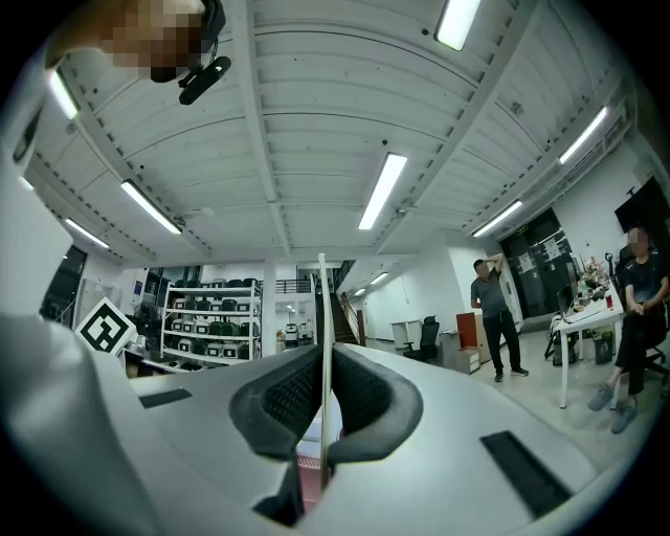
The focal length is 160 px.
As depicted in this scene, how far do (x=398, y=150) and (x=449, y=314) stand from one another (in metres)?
3.156

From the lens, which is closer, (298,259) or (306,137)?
(306,137)

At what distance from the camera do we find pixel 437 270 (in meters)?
3.174

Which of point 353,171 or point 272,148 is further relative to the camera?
point 353,171

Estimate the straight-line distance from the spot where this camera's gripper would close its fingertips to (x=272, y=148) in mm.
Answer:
1943

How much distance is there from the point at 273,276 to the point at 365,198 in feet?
7.718

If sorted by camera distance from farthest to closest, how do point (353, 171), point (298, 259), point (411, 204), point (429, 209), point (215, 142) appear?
point (298, 259)
point (429, 209)
point (411, 204)
point (353, 171)
point (215, 142)

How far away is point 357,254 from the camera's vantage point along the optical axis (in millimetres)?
3610

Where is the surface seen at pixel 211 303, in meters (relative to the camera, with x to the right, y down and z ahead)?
(-2.361, 0.743, 2.615)

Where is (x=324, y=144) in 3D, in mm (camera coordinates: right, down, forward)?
(-93, -1281, 1448)

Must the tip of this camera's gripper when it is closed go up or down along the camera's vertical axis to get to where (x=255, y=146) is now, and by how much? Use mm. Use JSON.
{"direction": "up", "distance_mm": 1178}

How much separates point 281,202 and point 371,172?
1.232 m

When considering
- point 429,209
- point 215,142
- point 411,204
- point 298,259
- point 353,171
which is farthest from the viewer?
point 298,259

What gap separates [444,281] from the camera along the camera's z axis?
2.977 meters

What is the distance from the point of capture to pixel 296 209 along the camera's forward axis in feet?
7.837

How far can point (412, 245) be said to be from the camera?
3.797 metres

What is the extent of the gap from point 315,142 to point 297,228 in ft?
5.370

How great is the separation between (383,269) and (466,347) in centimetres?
312.4

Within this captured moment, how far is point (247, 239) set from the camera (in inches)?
117.70

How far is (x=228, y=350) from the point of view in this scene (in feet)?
7.632

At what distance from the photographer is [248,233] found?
2.818 m

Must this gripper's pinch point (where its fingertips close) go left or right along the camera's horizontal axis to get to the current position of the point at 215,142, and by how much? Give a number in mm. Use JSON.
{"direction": "left", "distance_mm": 1231}

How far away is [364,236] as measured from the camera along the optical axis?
10.736ft

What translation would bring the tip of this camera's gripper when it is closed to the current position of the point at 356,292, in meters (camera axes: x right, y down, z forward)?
(0.857, 0.934, 5.488)

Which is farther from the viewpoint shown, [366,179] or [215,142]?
[366,179]

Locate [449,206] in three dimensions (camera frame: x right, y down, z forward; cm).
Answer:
(215.7, -108.0, 243.7)

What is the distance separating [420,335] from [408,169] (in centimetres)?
356.7
